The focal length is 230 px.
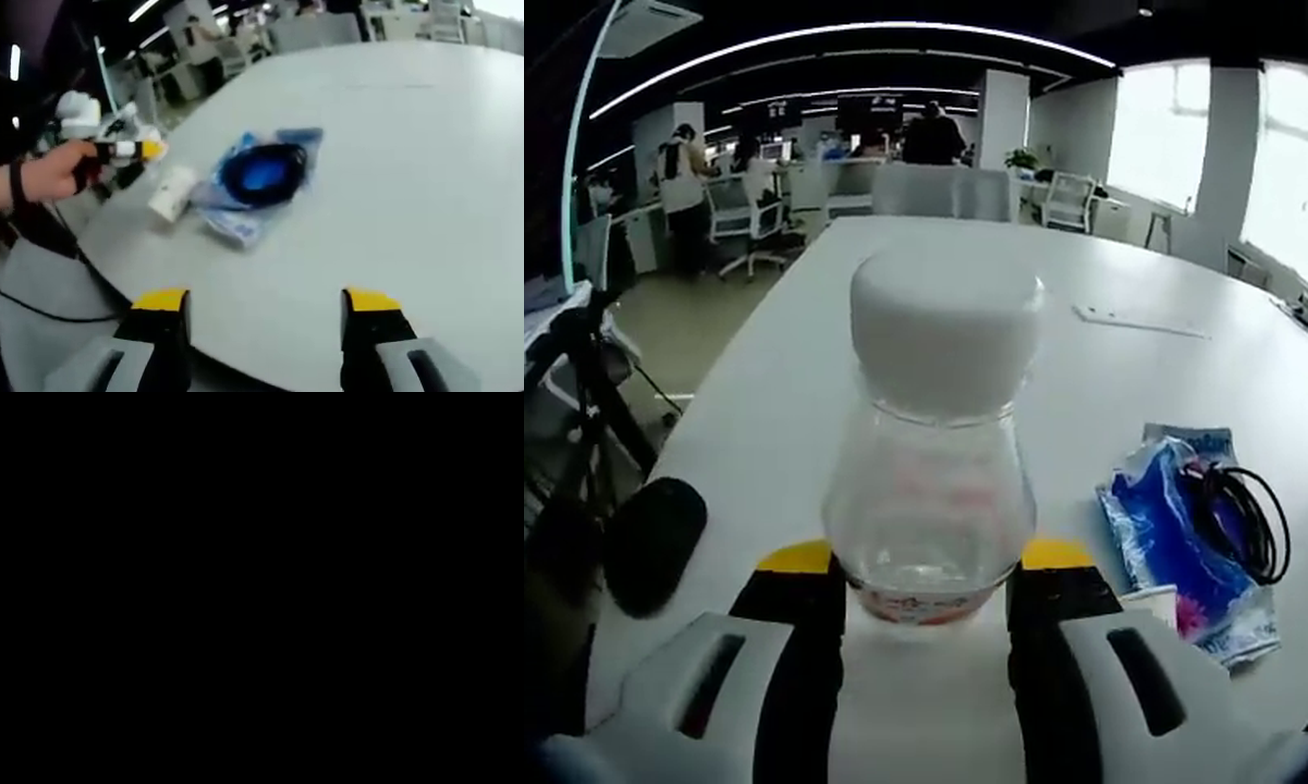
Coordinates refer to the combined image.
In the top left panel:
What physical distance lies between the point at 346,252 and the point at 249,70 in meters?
1.017

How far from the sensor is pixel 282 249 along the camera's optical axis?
0.245m

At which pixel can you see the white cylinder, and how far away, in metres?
(171, 194), 0.311 metres

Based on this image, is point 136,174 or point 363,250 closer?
point 363,250

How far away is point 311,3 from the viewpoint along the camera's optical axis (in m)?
2.083

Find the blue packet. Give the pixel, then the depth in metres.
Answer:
(259, 188), 0.296 metres

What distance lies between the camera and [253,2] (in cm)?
270.5

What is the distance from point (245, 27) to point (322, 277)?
4032 millimetres

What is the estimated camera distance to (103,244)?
370mm

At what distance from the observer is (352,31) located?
34.14 inches

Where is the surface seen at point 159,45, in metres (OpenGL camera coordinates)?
(-2.052, 3.012, -3.579)

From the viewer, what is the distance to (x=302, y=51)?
96.5cm

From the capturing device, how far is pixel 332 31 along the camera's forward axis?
0.920 m

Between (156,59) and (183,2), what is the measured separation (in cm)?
129.4

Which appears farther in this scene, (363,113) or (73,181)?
(363,113)

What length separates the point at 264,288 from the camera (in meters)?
0.218

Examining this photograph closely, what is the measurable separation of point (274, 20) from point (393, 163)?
371.6cm

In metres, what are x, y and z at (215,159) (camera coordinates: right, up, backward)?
(-0.089, 0.071, -0.440)
